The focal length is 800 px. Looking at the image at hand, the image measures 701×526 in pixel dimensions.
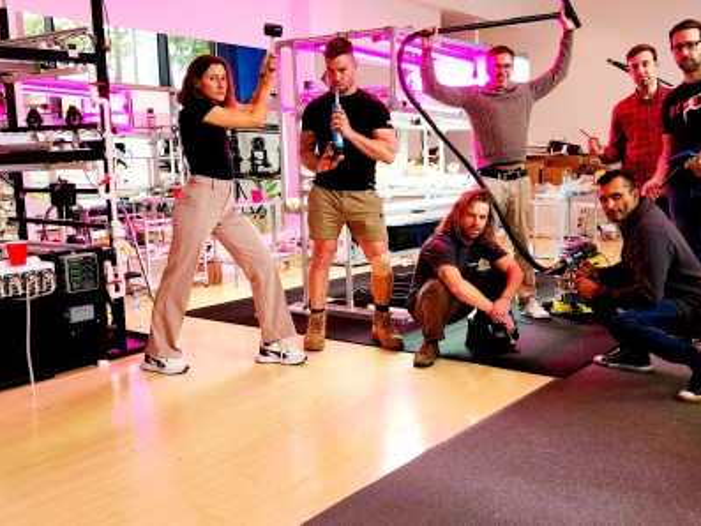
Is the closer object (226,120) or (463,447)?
(463,447)

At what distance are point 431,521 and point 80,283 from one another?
254 cm

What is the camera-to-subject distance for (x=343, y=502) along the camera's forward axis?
8.26ft

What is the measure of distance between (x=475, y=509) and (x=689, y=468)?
805 mm

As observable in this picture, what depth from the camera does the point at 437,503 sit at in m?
2.47

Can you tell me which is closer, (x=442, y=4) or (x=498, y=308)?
(x=498, y=308)

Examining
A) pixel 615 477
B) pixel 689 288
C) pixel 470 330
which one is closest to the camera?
pixel 615 477

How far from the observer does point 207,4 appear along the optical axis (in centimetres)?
863

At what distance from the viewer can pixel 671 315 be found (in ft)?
11.8

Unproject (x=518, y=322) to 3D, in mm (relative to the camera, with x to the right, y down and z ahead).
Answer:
(1067, 376, 5023)

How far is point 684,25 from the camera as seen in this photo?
3.83m

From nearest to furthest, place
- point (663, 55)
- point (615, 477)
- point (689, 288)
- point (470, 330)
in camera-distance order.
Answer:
point (615, 477) → point (689, 288) → point (470, 330) → point (663, 55)

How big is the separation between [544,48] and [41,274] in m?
9.79

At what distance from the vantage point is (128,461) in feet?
9.76

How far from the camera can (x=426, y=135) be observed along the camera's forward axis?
6.83 m

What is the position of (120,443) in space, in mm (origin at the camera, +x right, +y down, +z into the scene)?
(-894, 707, 3169)

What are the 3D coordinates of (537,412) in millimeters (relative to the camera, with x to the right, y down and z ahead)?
(778, 620, 3279)

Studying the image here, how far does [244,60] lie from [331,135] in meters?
7.10

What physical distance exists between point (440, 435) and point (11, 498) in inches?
60.2

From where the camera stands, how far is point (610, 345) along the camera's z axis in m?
4.37

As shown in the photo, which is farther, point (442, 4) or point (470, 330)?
point (442, 4)

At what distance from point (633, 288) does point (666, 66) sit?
828 cm

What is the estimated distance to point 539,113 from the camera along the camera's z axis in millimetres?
11971
